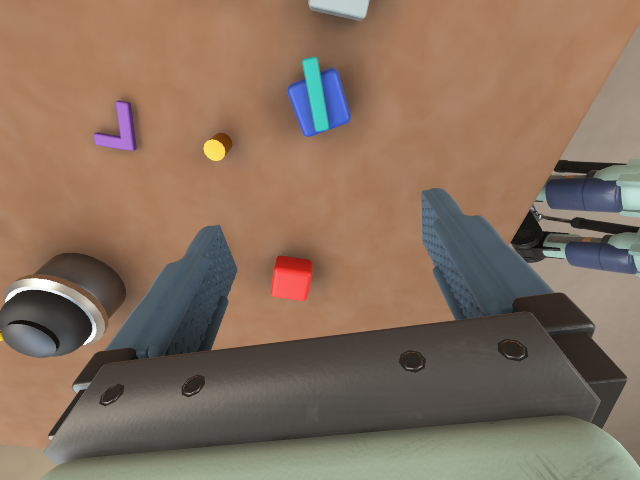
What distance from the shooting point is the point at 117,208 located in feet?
1.28

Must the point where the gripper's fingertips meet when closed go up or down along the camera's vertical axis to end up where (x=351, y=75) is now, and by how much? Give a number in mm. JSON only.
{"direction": "up", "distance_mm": 159}

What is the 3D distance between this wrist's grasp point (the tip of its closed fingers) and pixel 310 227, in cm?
24.9

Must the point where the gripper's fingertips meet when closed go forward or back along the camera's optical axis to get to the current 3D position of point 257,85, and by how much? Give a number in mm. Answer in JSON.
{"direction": "forward", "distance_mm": 163}

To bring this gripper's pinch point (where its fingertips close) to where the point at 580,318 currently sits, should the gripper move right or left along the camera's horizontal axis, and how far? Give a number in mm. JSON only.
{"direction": "right", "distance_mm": 56}

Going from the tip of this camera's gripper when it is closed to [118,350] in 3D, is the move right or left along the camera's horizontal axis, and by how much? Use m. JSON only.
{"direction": "left", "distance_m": 0.057}

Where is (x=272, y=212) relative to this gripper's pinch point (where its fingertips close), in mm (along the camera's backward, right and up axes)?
(-238, -60, 31)

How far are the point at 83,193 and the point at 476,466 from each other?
464 mm

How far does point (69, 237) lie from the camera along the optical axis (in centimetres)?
41.3

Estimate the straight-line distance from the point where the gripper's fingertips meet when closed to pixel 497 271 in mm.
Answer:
83

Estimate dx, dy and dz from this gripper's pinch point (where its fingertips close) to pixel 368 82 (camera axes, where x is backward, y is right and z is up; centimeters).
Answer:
(-16.1, 4.7, 15.4)

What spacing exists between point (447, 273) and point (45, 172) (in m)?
0.45

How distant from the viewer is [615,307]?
153.9 cm

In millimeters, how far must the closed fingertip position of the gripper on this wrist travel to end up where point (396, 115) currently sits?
232

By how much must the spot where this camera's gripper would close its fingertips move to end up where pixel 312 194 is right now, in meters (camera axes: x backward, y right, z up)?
(-0.224, -0.010, 0.051)

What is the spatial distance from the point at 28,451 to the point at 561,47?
11.090 ft

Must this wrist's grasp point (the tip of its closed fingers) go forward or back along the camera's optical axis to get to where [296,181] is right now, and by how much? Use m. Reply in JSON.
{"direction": "forward", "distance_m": 0.216}

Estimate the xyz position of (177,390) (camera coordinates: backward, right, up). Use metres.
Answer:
(-0.063, -0.028, -0.030)

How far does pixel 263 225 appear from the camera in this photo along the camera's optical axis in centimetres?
40.1

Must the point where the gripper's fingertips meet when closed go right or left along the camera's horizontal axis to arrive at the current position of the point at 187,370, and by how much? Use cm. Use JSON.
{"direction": "left", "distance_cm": 2.9}
